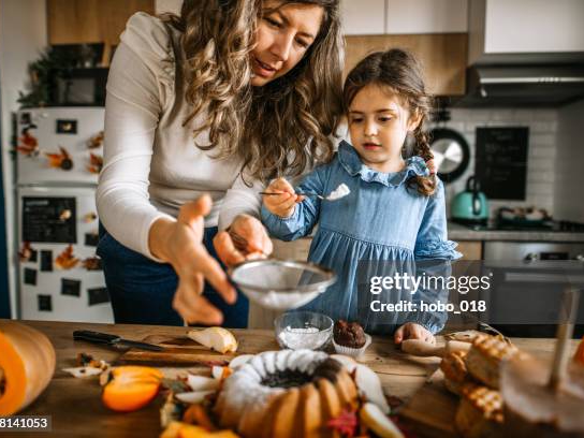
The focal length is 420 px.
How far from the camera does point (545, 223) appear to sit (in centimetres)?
270

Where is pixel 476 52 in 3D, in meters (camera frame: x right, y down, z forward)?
(1.14, -1.03, 2.56)

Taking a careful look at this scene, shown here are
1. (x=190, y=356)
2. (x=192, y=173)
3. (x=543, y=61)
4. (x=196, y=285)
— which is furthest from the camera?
(x=543, y=61)

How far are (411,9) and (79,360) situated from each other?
9.12ft

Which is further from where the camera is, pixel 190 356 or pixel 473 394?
pixel 190 356

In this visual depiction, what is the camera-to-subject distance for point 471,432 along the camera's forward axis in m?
0.62

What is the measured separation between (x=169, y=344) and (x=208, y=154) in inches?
22.6

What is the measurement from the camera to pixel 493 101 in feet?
9.27

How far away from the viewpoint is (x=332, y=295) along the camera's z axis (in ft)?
4.12

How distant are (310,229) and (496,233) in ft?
4.86

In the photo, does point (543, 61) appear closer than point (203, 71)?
No

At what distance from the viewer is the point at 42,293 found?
113 inches

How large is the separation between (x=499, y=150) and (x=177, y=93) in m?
2.63

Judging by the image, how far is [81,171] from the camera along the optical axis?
2.76 m

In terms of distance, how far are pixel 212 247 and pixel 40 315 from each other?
2.18 m

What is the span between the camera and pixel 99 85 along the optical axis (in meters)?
2.96

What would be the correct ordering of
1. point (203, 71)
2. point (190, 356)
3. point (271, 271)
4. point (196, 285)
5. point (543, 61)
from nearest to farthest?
point (196, 285) < point (271, 271) < point (190, 356) < point (203, 71) < point (543, 61)

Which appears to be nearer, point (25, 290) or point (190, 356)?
point (190, 356)

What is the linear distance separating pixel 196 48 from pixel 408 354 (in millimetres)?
940

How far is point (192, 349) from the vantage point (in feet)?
3.10

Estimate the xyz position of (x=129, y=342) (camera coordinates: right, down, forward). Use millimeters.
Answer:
(-366, 279, 946)

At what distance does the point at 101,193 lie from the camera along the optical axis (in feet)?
2.99

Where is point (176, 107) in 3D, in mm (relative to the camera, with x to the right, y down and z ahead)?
(-325, -313, 1181)
